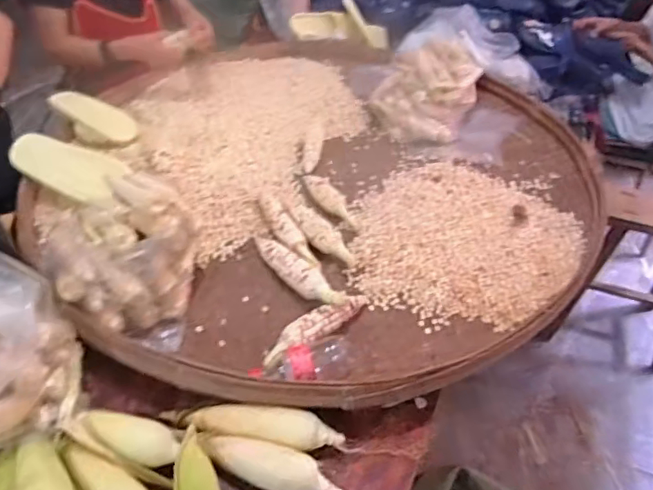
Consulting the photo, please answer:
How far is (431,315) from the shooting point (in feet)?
3.229

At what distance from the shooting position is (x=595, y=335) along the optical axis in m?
1.929

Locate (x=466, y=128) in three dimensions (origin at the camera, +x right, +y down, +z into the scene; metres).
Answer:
(0.406, -0.338, 1.562)

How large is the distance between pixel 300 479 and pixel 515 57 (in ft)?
4.464

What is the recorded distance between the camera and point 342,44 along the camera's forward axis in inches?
71.19

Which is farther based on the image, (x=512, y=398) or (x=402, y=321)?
(x=512, y=398)

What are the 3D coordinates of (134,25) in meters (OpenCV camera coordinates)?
(-0.506, -0.580, 1.449)

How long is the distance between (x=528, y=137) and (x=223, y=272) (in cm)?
90.3

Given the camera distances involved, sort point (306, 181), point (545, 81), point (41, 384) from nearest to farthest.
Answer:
point (41, 384)
point (306, 181)
point (545, 81)

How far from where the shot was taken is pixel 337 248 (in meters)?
1.053

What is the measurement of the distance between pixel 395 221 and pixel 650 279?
145.7 centimetres

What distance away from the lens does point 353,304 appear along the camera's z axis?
37.25 inches

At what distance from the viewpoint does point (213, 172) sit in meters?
1.215

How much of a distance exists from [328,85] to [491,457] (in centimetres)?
118.2

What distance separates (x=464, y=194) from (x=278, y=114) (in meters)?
0.540

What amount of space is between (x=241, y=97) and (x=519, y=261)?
2.859ft

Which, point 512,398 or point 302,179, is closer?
point 302,179

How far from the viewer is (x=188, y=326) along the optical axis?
0.947m

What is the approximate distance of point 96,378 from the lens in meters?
0.854

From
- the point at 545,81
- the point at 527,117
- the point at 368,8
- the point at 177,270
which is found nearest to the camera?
the point at 177,270

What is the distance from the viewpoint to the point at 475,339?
3.127 ft

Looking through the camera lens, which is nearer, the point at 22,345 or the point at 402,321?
the point at 22,345

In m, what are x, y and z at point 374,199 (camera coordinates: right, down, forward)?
(0.108, -0.101, 1.214)
